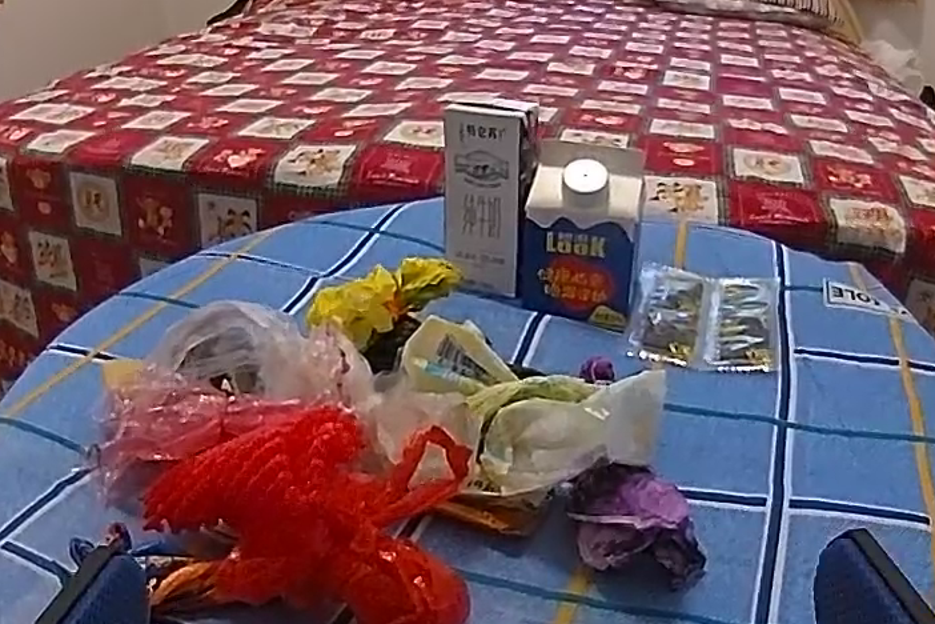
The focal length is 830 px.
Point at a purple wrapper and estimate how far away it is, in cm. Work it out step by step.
Location: (638, 515)
Opposite edges: (627, 570), (648, 468)
Size in the image = sqrt((648 - 627)^2 + (570 - 468)^2) = 104 px
True size ≈ 4.4 cm
Depth = focal length * true size / size in the image = 830 * 4.4 / 104 = 35.1 cm
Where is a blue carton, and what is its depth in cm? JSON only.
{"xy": [581, 242], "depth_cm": 52.3}
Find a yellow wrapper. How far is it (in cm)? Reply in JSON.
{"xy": [385, 288], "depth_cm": 43.8}
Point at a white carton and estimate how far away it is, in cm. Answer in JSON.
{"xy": [488, 215], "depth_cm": 55.2}
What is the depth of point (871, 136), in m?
1.012
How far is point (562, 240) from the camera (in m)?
0.526
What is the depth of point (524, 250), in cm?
53.7
